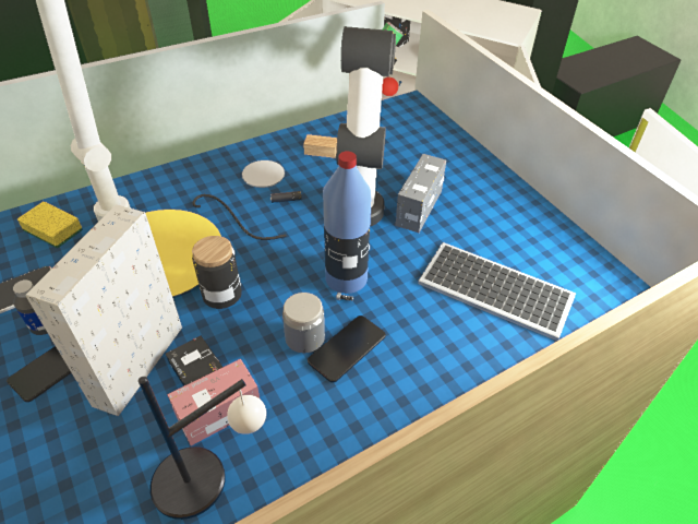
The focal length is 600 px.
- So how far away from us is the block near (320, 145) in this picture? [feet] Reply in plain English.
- Roughly 5 feet from the viewpoint.
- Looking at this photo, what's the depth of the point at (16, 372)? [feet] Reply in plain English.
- Looks like 4 feet.
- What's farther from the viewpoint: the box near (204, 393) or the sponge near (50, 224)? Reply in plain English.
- That's the sponge.
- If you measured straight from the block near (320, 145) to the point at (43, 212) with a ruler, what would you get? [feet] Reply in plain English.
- About 2 feet, straight-line.
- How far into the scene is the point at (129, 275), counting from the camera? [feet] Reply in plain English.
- The depth is 3 feet.
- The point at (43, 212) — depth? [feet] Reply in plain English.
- I'd say 4 feet.
